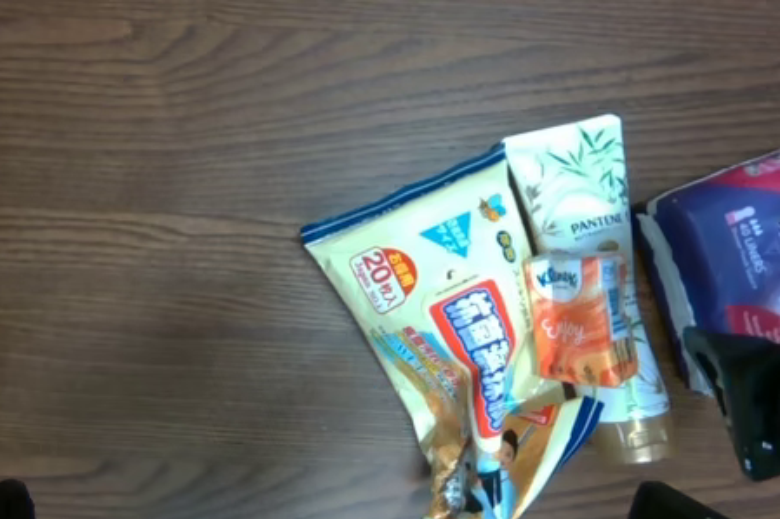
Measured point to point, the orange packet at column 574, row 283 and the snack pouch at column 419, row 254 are 8.7 centimeters apart.
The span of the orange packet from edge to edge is 5.1 centimeters.
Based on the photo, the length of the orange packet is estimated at 7.4 centimeters.
